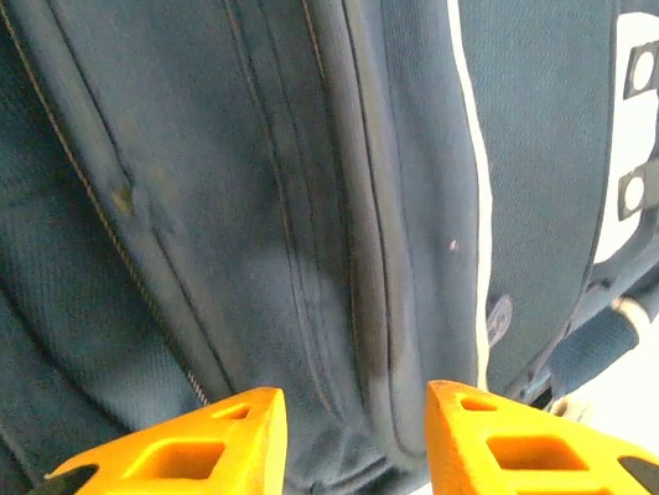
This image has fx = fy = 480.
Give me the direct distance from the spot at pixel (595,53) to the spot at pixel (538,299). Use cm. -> 8.9
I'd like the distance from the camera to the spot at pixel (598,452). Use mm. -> 64
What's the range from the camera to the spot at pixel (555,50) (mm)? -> 149
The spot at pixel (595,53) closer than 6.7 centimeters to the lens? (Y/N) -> N
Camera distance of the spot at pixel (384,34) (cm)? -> 9.7
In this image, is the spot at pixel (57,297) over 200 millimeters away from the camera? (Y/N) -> N
